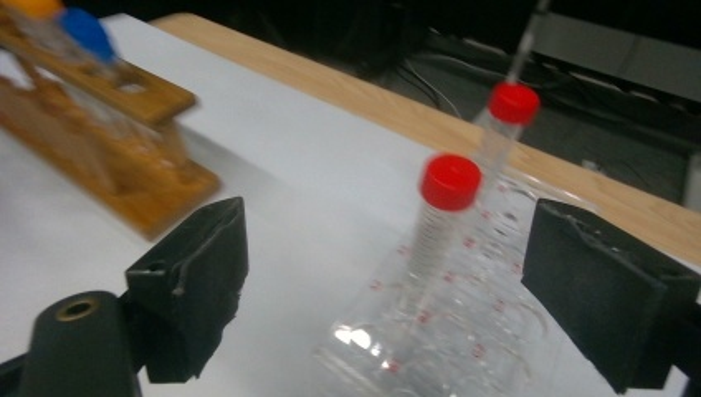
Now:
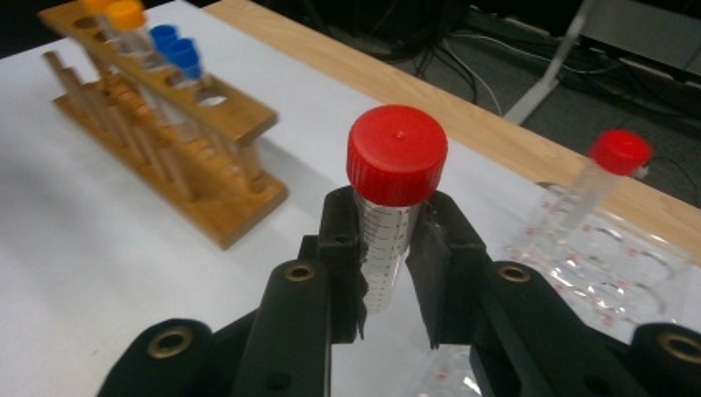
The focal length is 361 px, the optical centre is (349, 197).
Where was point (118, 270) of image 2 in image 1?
[30, 268]
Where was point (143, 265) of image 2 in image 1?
[59, 261]
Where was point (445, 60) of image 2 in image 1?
[409, 79]
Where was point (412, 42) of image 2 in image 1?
[375, 62]
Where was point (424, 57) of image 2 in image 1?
[388, 77]
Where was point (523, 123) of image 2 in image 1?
hidden
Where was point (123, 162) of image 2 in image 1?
[47, 162]
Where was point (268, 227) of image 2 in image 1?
hidden
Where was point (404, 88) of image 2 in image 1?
[349, 89]
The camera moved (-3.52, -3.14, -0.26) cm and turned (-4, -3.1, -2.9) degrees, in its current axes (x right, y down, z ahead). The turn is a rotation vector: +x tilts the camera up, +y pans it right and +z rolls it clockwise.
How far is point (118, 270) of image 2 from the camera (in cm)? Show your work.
Match in image 1: (30, 268)
Lens distortion: small
With the camera's turn undone = (30, 268) rotated by (4, 3.1, 2.9) degrees = (64, 225)
Parallax in x = 64 - 118 = -54 px
Pixels from centre = 64 - 349 = -285 px
Depth = (focal length * move right - pixels from centre * move ahead) / parallax = (361 * (-3.52) - (-285) * (-0.26)) / (-54) = (-1270.72 - 74.1) / (-54) = -1344.82 / (-54) = 24.9 cm
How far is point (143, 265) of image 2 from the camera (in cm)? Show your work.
Match in image 1: (59, 261)
Lens distortion: small
With the camera's turn undone = (59, 261) rotated by (4, 3.1, 2.9) degrees = (90, 220)
Parallax in x = 90 - 143 = -53 px
Pixels from centre = 90 - 349 = -259 px
Depth = (focal length * move right - pixels from centre * move ahead) / parallax = (361 * (-3.52) - (-259) * (-0.26)) / (-53) = (-1270.72 - 67.34) / (-53) = -1338.06 / (-53) = 25.2 cm
